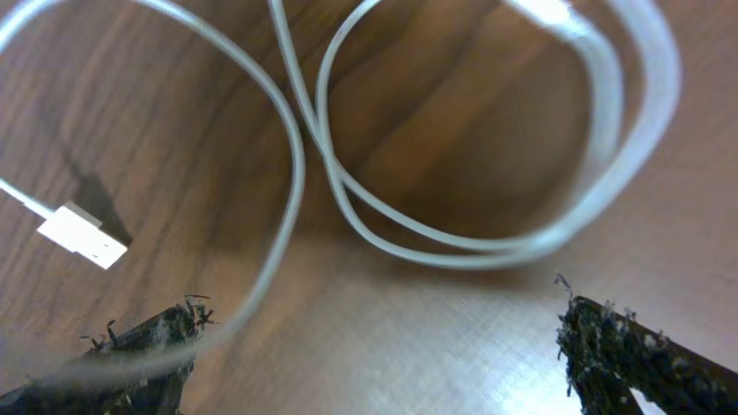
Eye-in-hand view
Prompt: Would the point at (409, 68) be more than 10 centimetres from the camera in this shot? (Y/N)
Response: Y

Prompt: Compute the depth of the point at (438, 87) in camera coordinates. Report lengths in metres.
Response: around 0.124 metres

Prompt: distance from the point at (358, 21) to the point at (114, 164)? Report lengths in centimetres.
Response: around 10.7 centimetres

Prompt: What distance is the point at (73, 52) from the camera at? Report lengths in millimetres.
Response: around 143 millimetres

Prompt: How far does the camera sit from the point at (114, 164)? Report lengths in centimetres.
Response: around 14.4 centimetres

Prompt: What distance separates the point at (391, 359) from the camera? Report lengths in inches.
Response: around 5.2 inches

